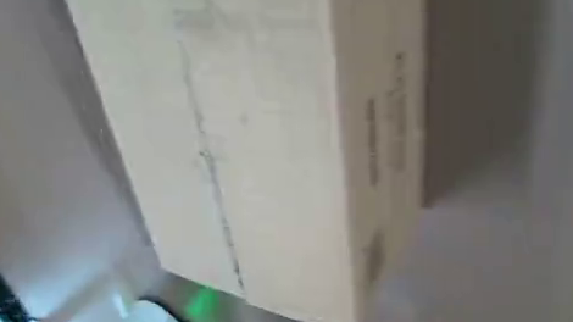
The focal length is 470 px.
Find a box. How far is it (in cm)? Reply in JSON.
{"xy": [251, 34], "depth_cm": 30.6}
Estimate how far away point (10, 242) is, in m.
1.147
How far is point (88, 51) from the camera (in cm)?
39.1
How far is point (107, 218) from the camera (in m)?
0.890
